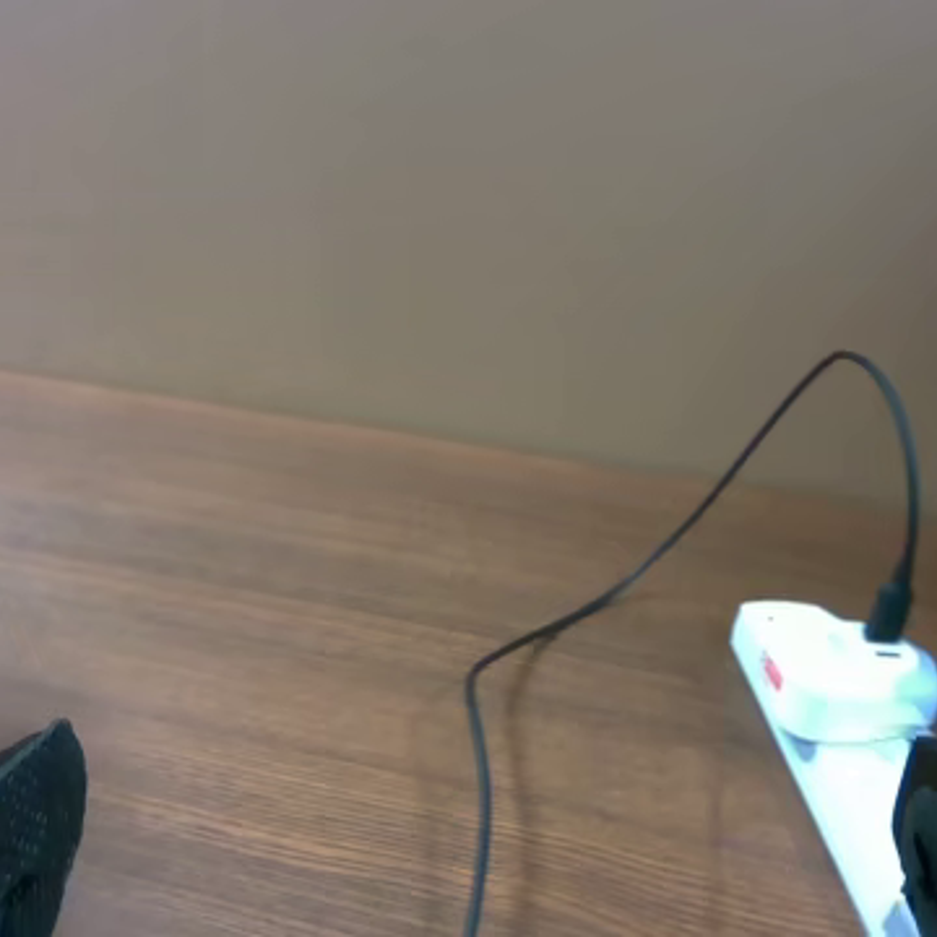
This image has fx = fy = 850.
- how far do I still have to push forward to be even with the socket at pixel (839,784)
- 0.171 m
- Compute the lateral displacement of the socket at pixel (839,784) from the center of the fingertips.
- Right: 0.132 m
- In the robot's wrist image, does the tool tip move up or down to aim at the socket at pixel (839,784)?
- Down
